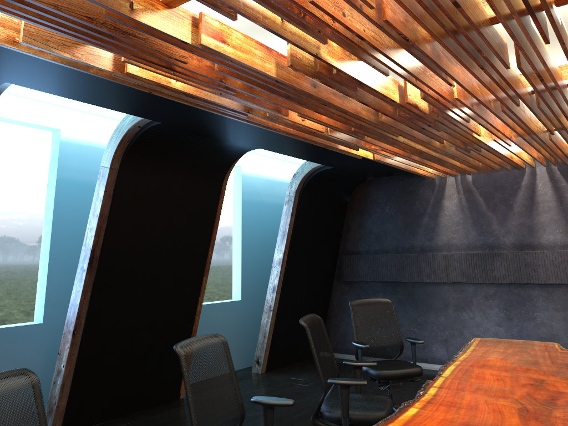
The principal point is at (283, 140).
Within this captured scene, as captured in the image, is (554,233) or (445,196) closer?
(554,233)

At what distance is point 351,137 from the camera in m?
5.29

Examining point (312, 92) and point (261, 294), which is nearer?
point (312, 92)

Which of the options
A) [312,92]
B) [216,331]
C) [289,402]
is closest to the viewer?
[289,402]

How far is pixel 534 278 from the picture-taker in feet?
22.6

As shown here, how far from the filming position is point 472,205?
24.9 feet

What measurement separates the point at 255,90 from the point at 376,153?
8.67 feet

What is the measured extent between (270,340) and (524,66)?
19.1 feet

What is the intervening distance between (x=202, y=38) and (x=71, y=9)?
70 centimetres

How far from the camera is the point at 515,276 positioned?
277 inches

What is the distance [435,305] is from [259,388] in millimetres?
3014

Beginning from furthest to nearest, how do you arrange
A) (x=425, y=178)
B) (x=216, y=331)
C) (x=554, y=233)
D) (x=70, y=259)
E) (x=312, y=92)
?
(x=425, y=178) > (x=216, y=331) > (x=554, y=233) > (x=70, y=259) > (x=312, y=92)

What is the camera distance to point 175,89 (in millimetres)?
3533

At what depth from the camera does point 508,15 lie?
2730 mm

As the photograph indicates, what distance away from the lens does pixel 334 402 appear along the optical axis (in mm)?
3860

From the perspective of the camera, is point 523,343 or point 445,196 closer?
point 523,343

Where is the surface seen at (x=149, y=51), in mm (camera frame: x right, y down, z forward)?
(-809, -530, 2924)

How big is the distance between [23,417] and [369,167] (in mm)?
5907

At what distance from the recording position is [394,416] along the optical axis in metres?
2.76

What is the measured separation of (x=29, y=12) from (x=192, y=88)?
1387mm

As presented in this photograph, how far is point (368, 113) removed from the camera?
4.43 metres

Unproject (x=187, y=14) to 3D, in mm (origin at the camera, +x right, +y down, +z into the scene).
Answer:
(-561, -730, 2834)

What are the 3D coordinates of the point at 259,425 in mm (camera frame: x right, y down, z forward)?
(-253, 2996, 5102)
